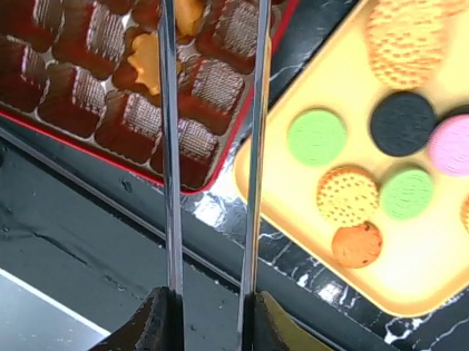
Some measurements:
Please work out how wide the round green cookie near (316, 133) is.
(A) 68 millimetres
(B) 27 millimetres
(C) 17 millimetres
(D) 43 millimetres
D
